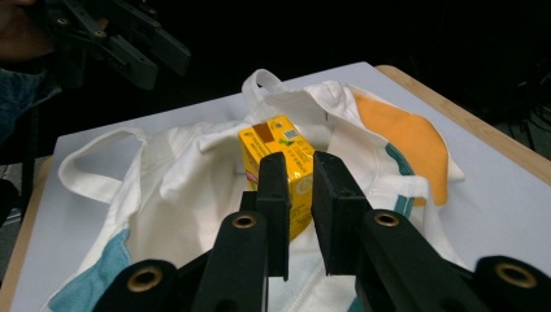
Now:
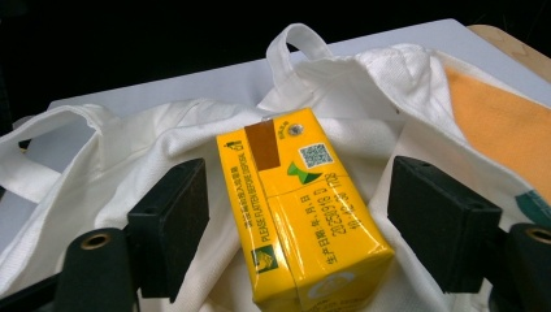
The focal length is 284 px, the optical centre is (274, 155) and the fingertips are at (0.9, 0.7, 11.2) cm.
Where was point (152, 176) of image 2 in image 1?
[192, 163]
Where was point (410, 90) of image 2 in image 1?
[334, 104]
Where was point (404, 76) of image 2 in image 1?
[330, 97]
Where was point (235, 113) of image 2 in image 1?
[236, 124]
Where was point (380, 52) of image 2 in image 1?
[316, 86]
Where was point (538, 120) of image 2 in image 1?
[403, 118]
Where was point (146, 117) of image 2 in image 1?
[164, 136]
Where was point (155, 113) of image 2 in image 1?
[169, 134]
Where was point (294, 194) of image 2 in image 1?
[283, 150]
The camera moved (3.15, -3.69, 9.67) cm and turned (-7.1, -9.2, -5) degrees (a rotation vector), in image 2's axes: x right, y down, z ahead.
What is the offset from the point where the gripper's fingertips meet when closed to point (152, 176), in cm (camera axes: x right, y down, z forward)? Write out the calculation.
Match in image 1: (192, 163)
Lens distortion: small
With the camera's turn undone = (192, 163) rotated by (7.1, 9.2, 5) degrees = (240, 123)
Shift in x = 240 − 152 = 88 px
Pixels from centre = 240 − 274 = -34 px
Depth = (focal length × move right − pixels from centre × move ahead) / shift = (284 × 3.15 − (-34) × 9.67) / 88 = (894.6 − (-328.78)) / 88 = 1223.38 / 88 = 13.9 cm
Right of the camera = (x − centre x) × depth / focal length = (152 − 274) × 13.9 / 284 = -6.0 cm
Down from the camera = (y − centre y) × depth / focal length = (176 − 155) × 13.9 / 284 = 1.0 cm
Offset = (right, down, depth) − fingertips = (-6.0, 1.0, 13.9) − (0.9, 0.7, 11.2) = (-6.9, 0.3, 2.7) cm
Between the fingers? no
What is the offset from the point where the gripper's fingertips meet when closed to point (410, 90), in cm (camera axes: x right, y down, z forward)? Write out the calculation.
Match in image 1: (334, 104)
Lens distortion: small
With the camera's turn undone = (334, 104) rotated by (7.1, 9.2, 5) degrees = (393, 71)
Shift in y = 71 − 90 = -19 px
Pixels from centre = 71 − 155 = -84 px
Depth = (focal length × move down − pixels from centre × move ahead) / shift = (284 × (-3.69) − (-84) × 9.67) / (-19) = (-1047.96 − (-812.28)) / (-19) = -235.68 / (-19) = 12.4 cm
Right of the camera = (x − centre x) × depth / focal length = (410 − 274) × 12.4 / 284 = 5.9 cm
Down from the camera = (y − centre y) × depth / focal length = (90 − 155) × 12.4 / 284 = -2.8 cm
Offset = (right, down, depth) − fingertips = (5.9, -2.8, 12.4) − (0.9, 0.7, 11.2) = (5.0, -3.5, 1.2) cm
Between the fingers? no
